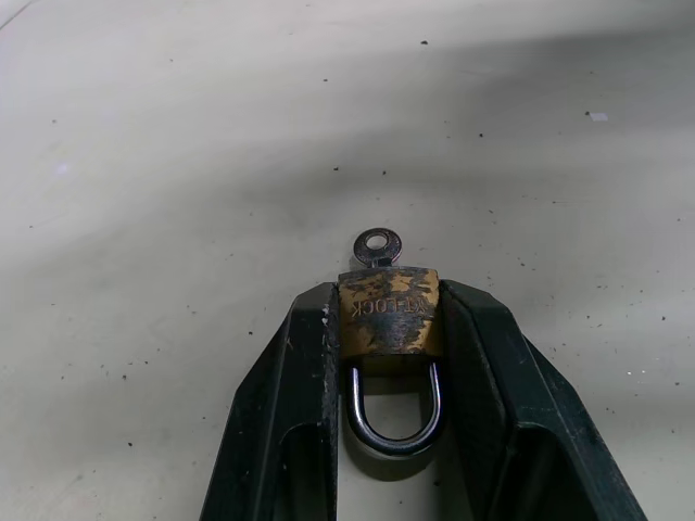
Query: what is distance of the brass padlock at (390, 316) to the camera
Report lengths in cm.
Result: 8.7
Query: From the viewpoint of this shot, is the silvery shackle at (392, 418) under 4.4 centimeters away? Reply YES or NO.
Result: NO
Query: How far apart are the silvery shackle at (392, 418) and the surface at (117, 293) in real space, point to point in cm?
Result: 7.7
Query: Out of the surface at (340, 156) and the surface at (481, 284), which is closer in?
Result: surface at (481, 284)
